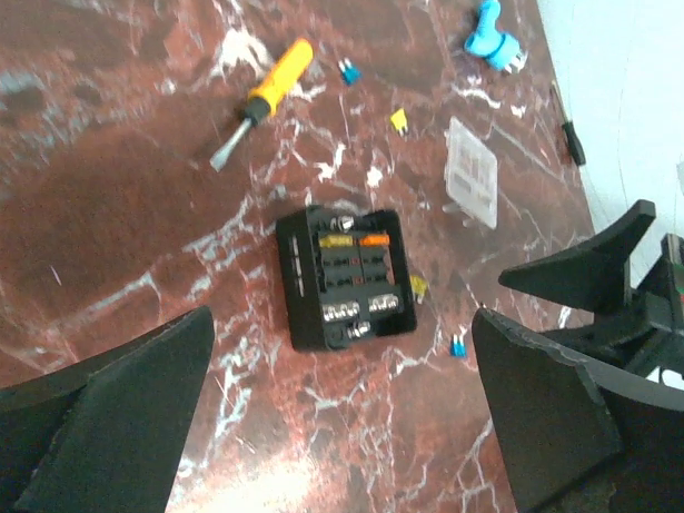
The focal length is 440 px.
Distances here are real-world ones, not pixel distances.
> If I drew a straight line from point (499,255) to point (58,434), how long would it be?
Measured point to point, point (499,255) and point (58,434) are 0.454 m apart.
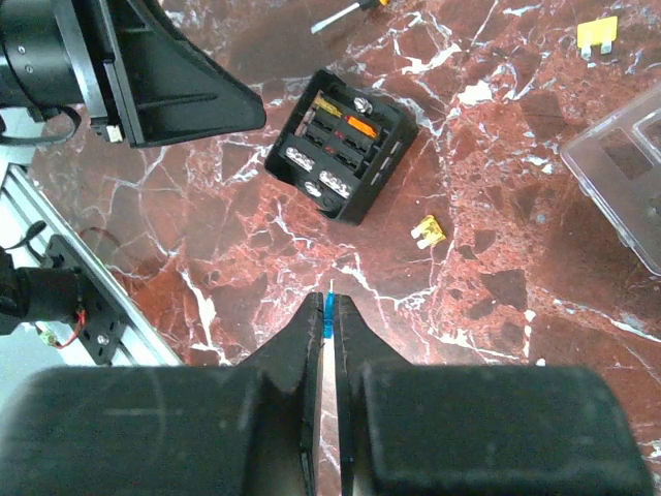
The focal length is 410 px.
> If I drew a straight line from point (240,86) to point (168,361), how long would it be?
Measured point to point, point (240,86) and point (168,361) are 0.279 m apart.
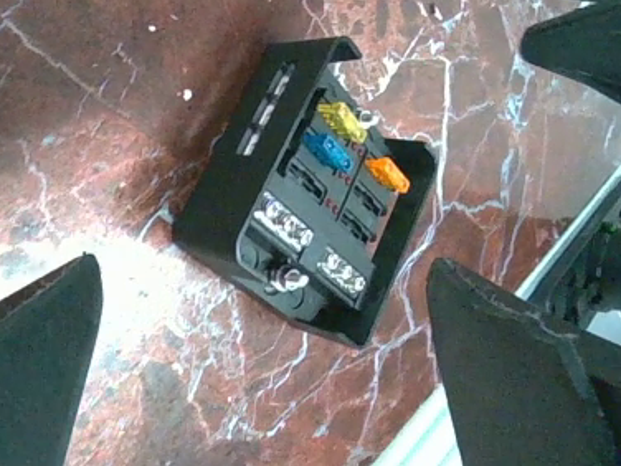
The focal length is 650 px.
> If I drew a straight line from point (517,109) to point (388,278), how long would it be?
Measured point to point, point (517,109) and point (388,278) are 0.191 m apart.
